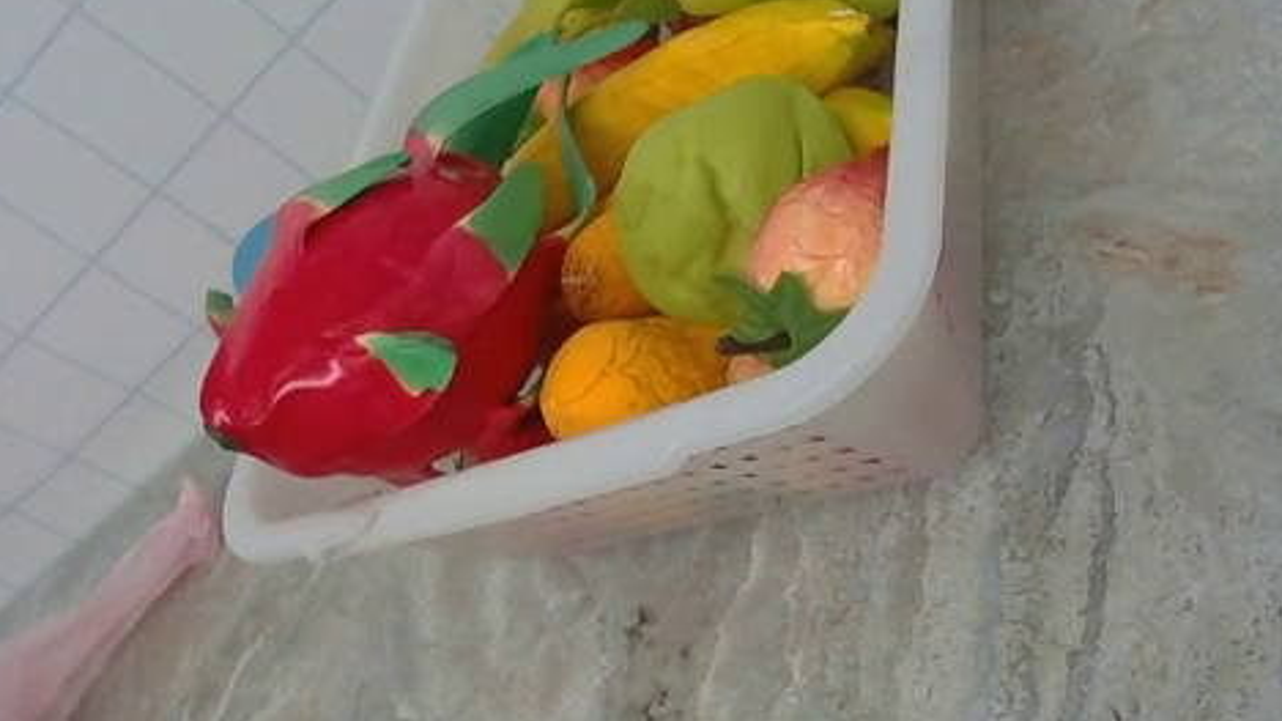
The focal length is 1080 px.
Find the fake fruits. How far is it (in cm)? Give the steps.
Position in the image: (710, 179)
Edges: (642, 289), (793, 80)
Size in pixels = √((793 - 642)² + (289 - 80)²) = 258 px
Physical size ≈ 7.4 cm
Depth = focal length · physical size / size in pixels = 1080 · 7.4 / 258 = 31.0 cm
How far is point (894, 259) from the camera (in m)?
0.220
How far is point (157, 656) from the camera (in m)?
0.575
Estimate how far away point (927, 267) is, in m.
0.216
